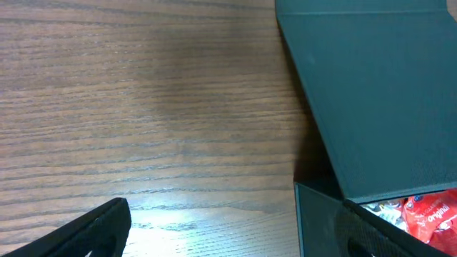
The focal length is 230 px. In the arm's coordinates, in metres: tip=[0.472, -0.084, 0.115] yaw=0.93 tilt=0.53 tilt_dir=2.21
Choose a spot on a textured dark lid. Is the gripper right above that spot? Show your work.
Textured dark lid: pixel (373, 47)
Where the gripper would land: (207, 171)
Offset right in the image: about 0.157 m
Offset up in the image: about 0.119 m
Image right, in the arm's axes = (cos(yaw), sin(yaw)) = (cos(0.93), sin(0.93)) = (0.598, 0.802)
Image up, in the arm's axes = (-sin(yaw), cos(yaw)) = (-0.802, 0.598)
Move = offset right * image right + offset up * image up = 0.157 * (0.598, 0.802) + 0.119 * (-0.802, 0.598) = (-0.002, 0.197) m
New position = tip + move = (0.472, -0.084) + (-0.002, 0.197) = (0.470, 0.113) m
Length of the move = sqrt((-0.002)^2 + 0.197^2) = 0.197 m
Lined up (within 0.02 m)? 0.197 >= 0.02, so no
